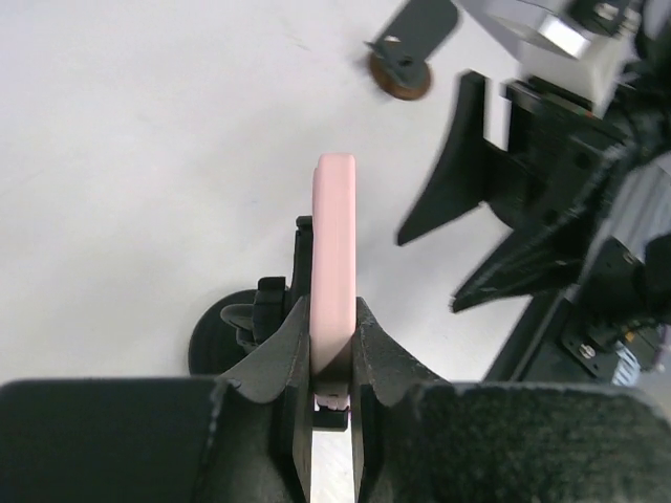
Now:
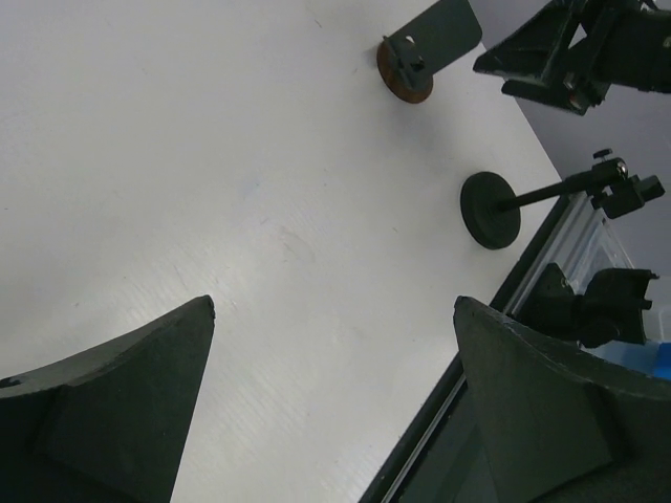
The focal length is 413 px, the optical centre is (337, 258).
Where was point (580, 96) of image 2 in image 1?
moved
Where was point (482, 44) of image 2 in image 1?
[485, 30]
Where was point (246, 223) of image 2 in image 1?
[250, 239]
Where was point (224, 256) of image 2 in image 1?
[231, 271]
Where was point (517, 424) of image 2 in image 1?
on the gripper
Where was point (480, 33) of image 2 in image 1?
[456, 13]
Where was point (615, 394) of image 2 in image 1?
on the gripper
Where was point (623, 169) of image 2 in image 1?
hidden
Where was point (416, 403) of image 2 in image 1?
hidden
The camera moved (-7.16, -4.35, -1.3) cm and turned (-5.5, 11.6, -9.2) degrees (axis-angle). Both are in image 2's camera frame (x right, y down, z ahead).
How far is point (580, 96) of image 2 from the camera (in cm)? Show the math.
Same point in image 1: it moved, so can't triangulate
Depth ~ 36.9 cm
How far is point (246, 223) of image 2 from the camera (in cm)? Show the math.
Same point in image 1: (250, 239)
Lens distortion: small
Corrected for the turn = (250, 239) rotated by (5.5, -11.6, 9.2) degrees = (164, 175)
Parallax in x = 164 - 246 = -82 px
Pixels from centre = 164 - 337 = -173 px
Depth = (focal length * move right - pixels from centre * move ahead) / parallax = (413 * (-7.16) - (-173) * (-1.3)) / (-82) = (-2957.08 - 224.9) / (-82) = -3181.98 / (-82) = 38.8 cm
